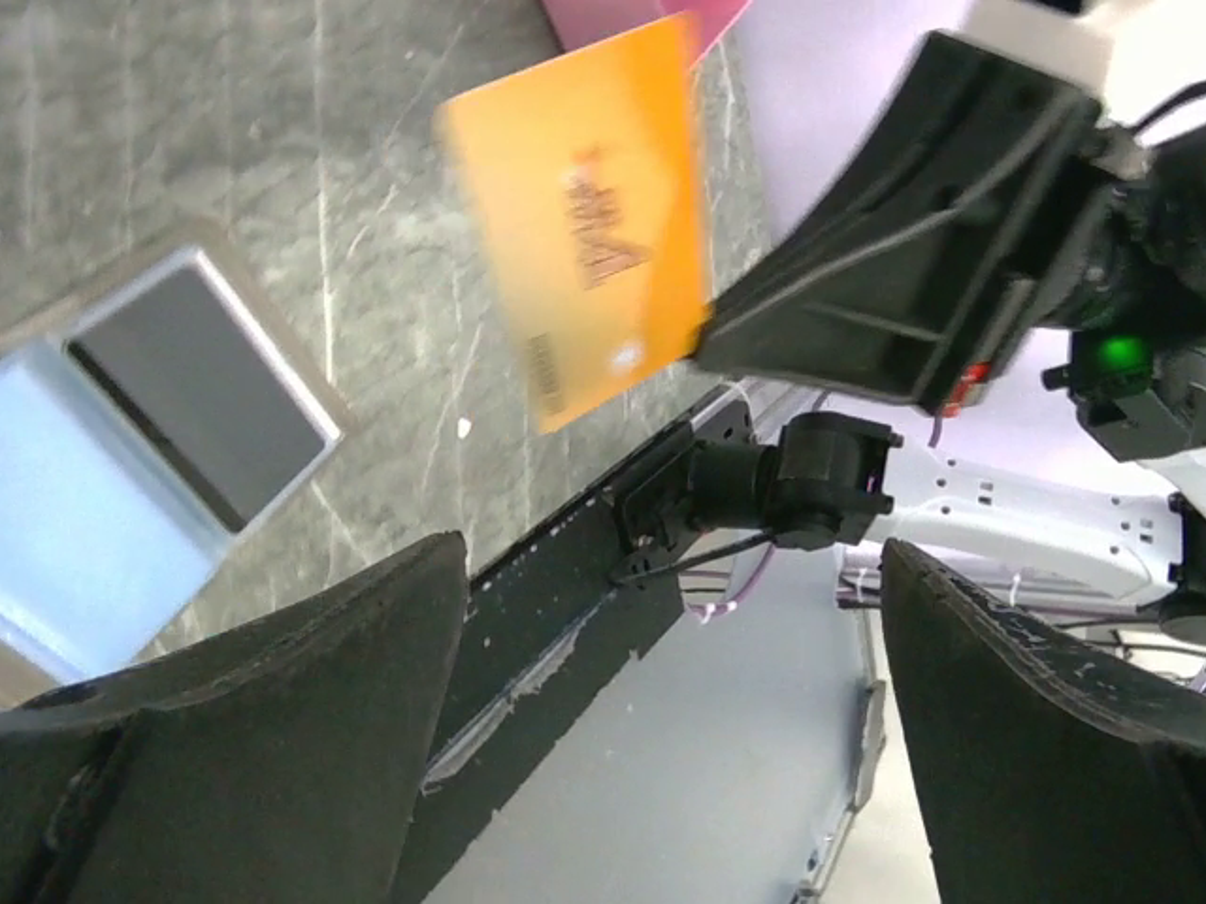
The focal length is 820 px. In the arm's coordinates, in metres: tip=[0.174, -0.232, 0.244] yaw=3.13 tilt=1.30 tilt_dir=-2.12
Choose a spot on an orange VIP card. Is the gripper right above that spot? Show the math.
Orange VIP card: pixel (568, 140)
Spot straight below the gripper: (65, 535)
Offset right in the picture ≈ -0.009 m (measured in the arm's xy plane; from this camera angle, the point appears right of the landing spot)
Offset up in the picture ≈ 0.080 m
Picture right, in the arm's axes = (cos(yaw), sin(yaw)) = (cos(3.13), sin(3.13)) = (-1.000, 0.012)
Picture up, in the arm's axes = (-sin(yaw), cos(yaw)) = (-0.012, -1.000)
Move = offset right * picture right + offset up * picture up = -0.009 * (-1.000, 0.012) + 0.080 * (-0.012, -1.000) = (0.008, -0.080) m
New position = tip + move = (0.174, -0.232) + (0.008, -0.080) = (0.182, -0.312) m
Length of the move = sqrt(0.008^2 + (-0.080)^2) = 0.080 m
Lined up (within 0.02 m)? 0.080 >= 0.02, so no
